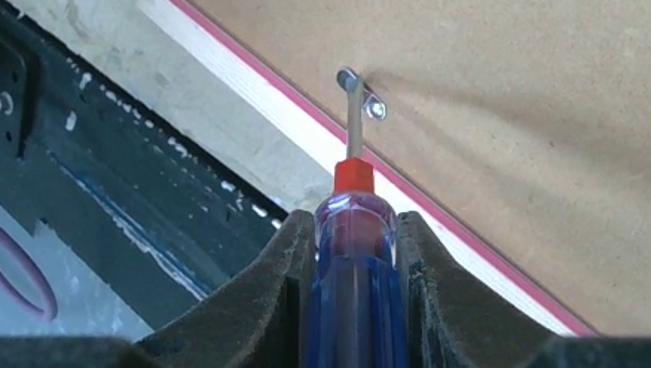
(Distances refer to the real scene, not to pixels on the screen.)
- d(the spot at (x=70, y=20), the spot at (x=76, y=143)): 6.7 cm
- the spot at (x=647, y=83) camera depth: 17.4 cm
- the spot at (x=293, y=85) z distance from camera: 25.4 cm
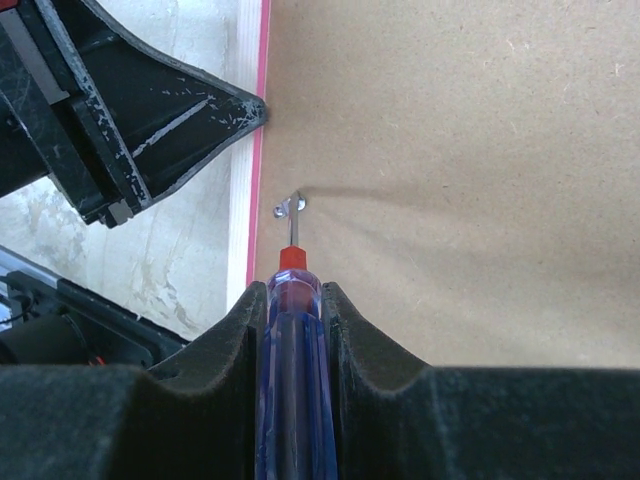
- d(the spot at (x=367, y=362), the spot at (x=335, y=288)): 5.5 cm
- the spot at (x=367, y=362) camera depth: 8.1 cm
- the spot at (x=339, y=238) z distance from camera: 22.9 cm
